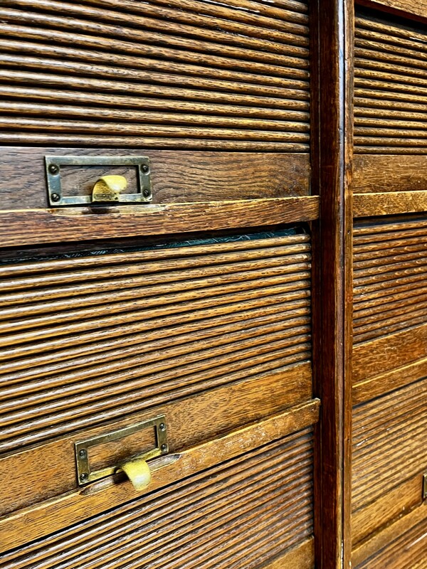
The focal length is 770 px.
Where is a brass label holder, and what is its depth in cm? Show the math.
Location: (96, 160)
Opposite edges: (46, 178), (150, 178)
Apparent size = 150 - 46 = 104 px
Actual size ≈ 6.6 cm
Distance = focal length · actual size / apparent size = 770 · 6.6 / 104 = 48.9 cm
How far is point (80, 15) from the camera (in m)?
0.48
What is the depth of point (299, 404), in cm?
63.0
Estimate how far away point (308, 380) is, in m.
0.64
